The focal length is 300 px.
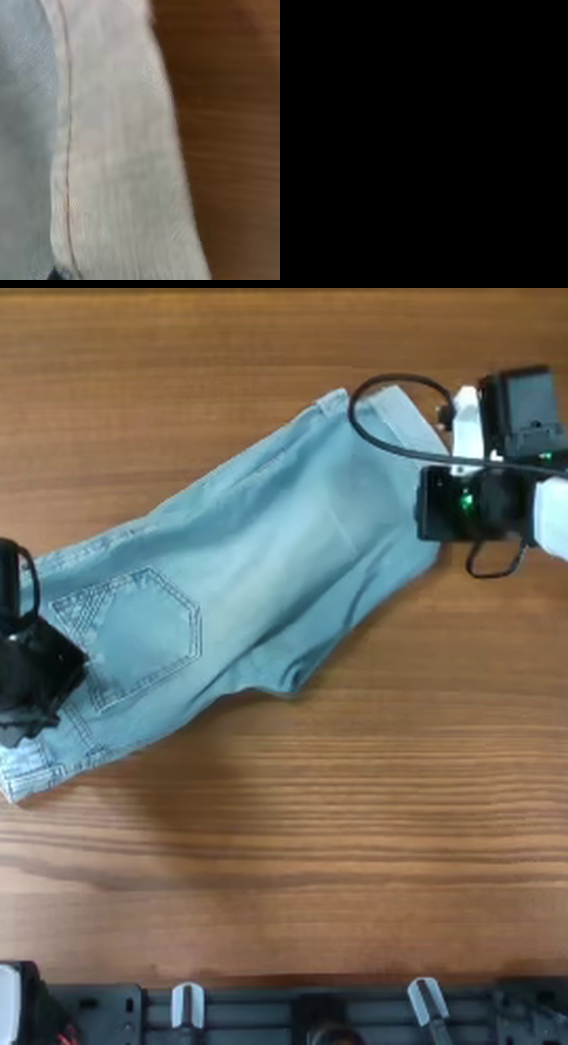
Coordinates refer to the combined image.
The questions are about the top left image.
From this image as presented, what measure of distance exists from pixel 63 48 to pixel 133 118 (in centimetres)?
3.6

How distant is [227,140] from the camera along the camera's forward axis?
9.8cm

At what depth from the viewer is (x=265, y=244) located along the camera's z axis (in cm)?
9.6

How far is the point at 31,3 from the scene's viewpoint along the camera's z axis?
10.5 centimetres

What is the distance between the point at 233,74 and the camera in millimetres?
97

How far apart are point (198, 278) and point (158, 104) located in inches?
2.27

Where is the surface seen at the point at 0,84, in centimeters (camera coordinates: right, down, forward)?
(-5.5, -2.2, 11.2)

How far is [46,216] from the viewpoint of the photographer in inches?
4.23

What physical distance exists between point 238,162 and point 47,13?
0.084 m

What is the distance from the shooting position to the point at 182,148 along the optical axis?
0.100 meters

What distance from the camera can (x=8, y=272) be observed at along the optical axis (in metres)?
0.112

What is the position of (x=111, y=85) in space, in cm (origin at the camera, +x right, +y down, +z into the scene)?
(-1.0, -1.8, 9.9)

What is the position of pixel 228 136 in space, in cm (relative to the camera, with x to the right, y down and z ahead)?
(2.8, -0.1, 9.8)

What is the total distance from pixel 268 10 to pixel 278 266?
8.0 cm

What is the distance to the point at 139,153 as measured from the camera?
0.320ft

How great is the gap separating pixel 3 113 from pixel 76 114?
3.3 cm

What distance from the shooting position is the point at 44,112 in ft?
0.349
